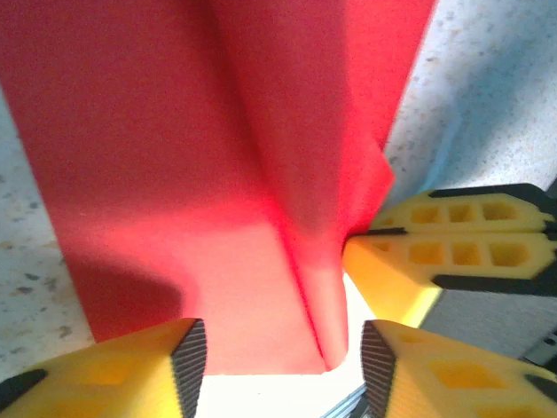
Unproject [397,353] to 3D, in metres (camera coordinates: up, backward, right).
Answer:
(-0.029, -0.069, 0.024)

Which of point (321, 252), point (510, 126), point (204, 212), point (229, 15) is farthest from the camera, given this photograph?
point (510, 126)

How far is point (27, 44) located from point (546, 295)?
0.12 metres

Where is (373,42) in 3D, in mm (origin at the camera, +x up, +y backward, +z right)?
(41, -84, 23)

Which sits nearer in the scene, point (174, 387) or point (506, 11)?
point (174, 387)

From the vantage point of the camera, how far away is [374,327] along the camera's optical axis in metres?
0.08

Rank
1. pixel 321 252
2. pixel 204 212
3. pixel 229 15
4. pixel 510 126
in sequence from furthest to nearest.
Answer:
pixel 510 126
pixel 321 252
pixel 204 212
pixel 229 15

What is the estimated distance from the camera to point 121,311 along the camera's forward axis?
82 millimetres

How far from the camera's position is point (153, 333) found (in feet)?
0.26

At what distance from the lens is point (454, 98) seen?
0.419ft

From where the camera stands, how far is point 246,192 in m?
0.09

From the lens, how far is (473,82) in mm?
131

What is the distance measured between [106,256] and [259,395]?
0.13 m

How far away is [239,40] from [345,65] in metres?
0.03

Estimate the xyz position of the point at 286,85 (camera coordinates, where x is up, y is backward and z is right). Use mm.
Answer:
(24, -68, 2)

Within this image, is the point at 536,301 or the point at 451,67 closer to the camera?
the point at 536,301

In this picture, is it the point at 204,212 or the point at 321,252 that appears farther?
the point at 321,252

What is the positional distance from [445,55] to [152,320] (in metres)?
0.12

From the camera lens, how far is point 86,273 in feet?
0.23

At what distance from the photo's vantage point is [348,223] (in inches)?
4.81

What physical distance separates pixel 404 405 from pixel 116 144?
0.07 m

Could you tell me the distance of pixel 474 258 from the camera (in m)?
0.11

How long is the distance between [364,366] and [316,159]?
0.06 metres
